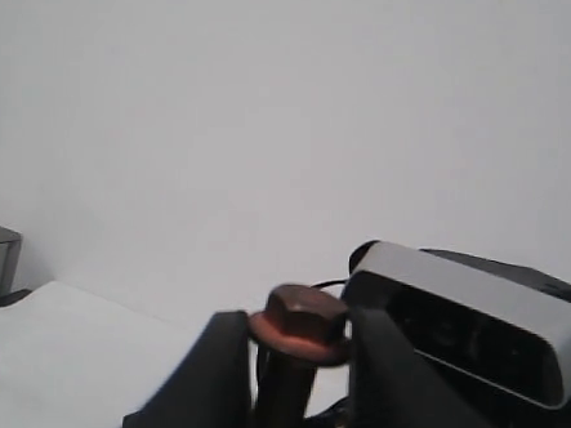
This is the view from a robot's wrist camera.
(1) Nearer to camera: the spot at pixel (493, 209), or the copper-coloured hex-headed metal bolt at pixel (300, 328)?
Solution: The copper-coloured hex-headed metal bolt at pixel (300, 328).
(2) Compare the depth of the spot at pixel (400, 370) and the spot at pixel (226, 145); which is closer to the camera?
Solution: The spot at pixel (400, 370).
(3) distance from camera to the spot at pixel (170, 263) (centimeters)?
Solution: Approximately 78.9 cm.
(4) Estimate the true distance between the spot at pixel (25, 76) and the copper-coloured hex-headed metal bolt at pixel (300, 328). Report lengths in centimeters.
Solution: Approximately 78.7 cm.
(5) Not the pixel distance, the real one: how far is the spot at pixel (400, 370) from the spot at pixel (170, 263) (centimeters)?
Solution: Approximately 71.5 cm.
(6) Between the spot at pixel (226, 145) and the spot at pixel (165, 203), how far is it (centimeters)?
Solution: Approximately 10.5 cm.
